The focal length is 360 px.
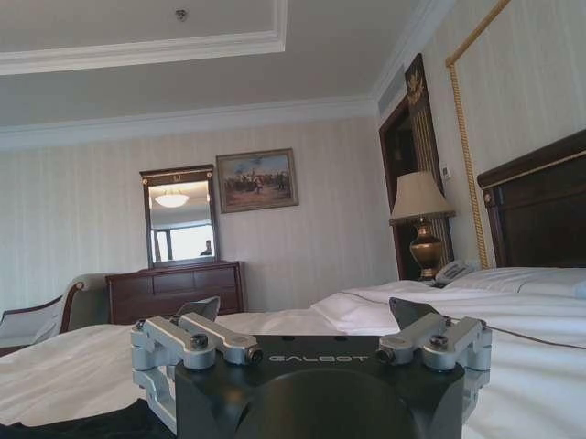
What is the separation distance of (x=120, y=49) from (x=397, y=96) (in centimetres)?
229.2

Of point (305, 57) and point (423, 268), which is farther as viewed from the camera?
point (305, 57)

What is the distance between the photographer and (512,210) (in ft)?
5.742

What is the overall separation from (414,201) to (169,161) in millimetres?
2464

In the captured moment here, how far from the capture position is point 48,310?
329.1cm

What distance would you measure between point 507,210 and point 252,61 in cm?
218.2

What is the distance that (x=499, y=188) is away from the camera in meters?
1.810

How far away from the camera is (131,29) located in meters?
2.523

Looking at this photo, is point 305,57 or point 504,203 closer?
point 504,203

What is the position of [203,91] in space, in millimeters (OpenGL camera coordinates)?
(-790, 1208, -3312)

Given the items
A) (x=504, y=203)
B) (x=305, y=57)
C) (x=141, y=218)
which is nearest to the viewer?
(x=504, y=203)

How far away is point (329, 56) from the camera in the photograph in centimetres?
296.2

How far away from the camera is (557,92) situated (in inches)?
57.43

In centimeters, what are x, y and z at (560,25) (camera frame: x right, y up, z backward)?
(107.5, 78.1, -141.3)

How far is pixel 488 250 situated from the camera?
2024 millimetres

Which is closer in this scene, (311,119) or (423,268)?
(423,268)

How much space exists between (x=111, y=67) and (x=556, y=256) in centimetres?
310.6

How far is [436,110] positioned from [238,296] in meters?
2.110

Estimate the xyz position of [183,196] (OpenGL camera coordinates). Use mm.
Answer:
(-1049, 258, -3570)

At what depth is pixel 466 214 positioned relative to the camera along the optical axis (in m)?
2.234

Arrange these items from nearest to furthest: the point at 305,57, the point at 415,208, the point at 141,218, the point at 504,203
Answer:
the point at 504,203 → the point at 415,208 → the point at 305,57 → the point at 141,218

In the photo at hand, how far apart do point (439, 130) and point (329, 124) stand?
58.45 inches

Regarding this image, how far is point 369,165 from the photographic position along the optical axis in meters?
3.721
